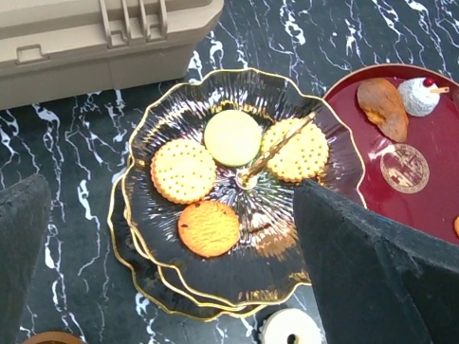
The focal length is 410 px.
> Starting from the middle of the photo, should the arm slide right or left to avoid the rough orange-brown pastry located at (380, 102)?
left
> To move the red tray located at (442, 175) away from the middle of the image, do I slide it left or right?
right
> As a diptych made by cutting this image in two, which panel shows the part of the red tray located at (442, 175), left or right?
right
